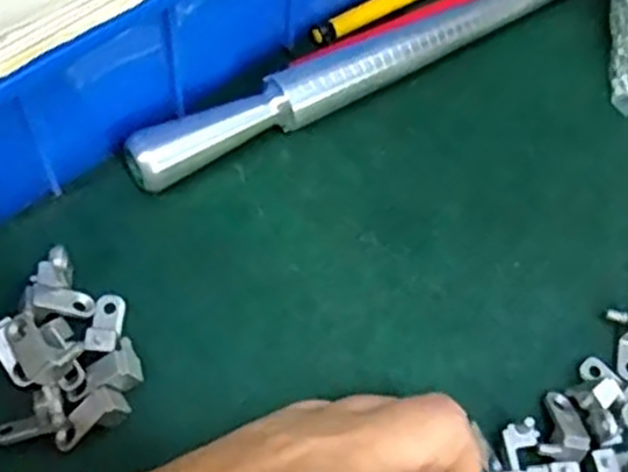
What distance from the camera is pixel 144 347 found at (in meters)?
0.284

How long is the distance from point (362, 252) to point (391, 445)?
9.7 cm

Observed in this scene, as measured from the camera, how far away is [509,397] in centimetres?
28.8

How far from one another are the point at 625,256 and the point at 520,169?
2.06 inches

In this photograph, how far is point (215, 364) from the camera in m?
0.286

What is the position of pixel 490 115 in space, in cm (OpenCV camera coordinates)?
(7.3, -5.0, 34.3)

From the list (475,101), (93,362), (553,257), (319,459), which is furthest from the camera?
(475,101)

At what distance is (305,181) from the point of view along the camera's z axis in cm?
31.8

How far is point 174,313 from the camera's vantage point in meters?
0.291

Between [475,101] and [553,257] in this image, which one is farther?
[475,101]

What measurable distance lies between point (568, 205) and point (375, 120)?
84mm

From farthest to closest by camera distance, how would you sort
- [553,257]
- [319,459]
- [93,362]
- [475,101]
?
[475,101] > [553,257] > [93,362] > [319,459]

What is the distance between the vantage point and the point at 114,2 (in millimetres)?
235

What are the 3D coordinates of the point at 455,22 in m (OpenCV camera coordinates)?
(0.058, -0.087, 0.337)

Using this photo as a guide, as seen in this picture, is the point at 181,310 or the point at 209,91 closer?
the point at 181,310

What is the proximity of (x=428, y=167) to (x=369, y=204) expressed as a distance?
3.0 centimetres

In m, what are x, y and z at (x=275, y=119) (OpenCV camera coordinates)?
(-0.015, -0.044, 0.314)

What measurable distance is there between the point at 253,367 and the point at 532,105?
163mm

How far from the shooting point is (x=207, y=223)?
0.305 meters

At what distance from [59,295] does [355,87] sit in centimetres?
13.6

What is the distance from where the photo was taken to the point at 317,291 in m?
0.300

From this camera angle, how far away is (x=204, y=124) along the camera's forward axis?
308mm

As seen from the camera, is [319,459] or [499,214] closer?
[319,459]
